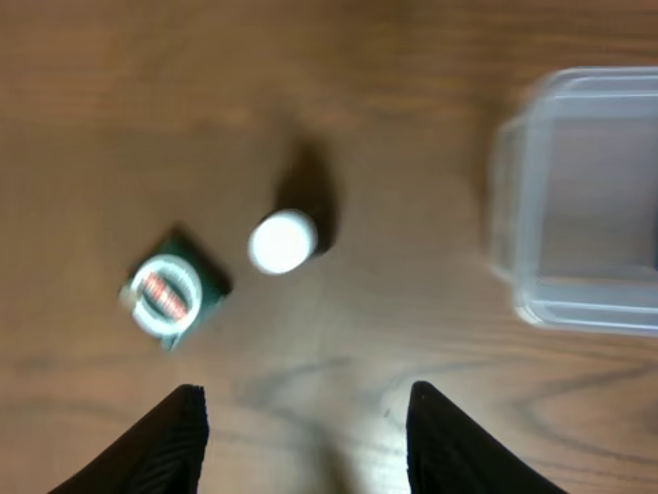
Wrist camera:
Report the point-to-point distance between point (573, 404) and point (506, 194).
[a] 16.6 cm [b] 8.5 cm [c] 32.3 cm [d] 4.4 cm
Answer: [a]
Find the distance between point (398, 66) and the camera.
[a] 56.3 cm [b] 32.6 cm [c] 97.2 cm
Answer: [b]
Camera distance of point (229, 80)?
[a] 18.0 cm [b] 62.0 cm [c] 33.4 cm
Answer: [c]
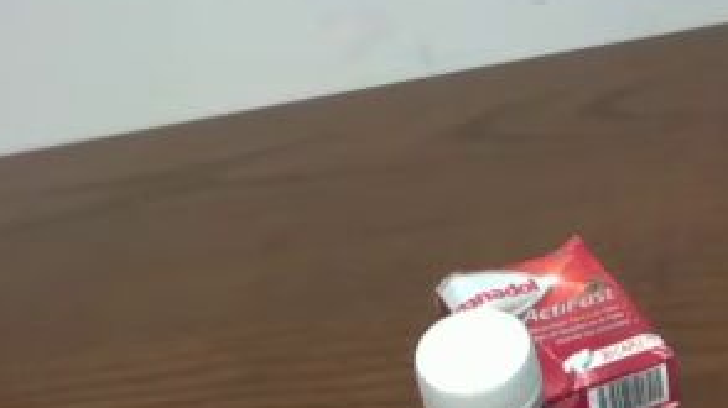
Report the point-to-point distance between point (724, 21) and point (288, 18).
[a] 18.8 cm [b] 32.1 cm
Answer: [b]
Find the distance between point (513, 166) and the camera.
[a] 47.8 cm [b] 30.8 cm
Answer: [a]
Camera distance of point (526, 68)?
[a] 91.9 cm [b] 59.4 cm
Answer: [b]
